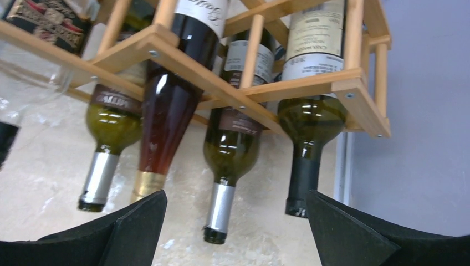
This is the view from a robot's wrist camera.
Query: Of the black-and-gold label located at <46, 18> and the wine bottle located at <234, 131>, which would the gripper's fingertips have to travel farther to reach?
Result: The black-and-gold label.
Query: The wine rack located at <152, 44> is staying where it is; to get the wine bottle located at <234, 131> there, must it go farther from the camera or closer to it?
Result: Closer.
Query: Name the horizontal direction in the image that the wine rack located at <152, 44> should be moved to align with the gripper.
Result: Right.
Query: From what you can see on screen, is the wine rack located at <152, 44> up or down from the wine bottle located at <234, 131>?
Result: Up.
